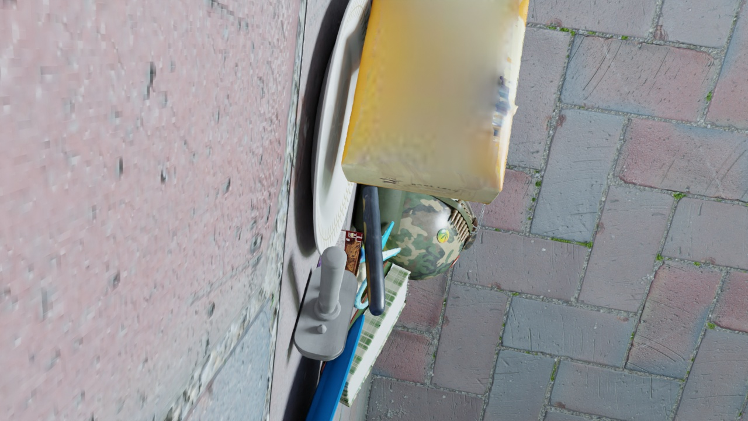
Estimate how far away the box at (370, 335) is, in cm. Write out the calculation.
Edge pixels: (403, 267), (343, 403)
Physical span ≈ 22.5 cm
Span in the image = √((403 - 343)² + (403 - 267)²) = 149 px
Focal length ≈ 540 px
Distance = focal length · physical span / span in the image = 540 · 22.5 / 149 = 81.5 cm
